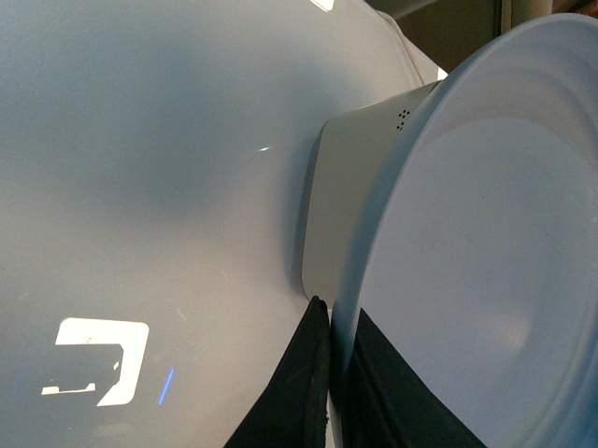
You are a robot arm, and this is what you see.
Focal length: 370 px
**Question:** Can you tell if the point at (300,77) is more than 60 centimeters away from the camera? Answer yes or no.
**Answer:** No

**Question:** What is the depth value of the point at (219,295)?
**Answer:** 40.1 centimeters

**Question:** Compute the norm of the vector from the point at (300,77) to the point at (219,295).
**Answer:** 29.2 centimeters

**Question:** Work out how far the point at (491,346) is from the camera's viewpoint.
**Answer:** 16.0 centimeters

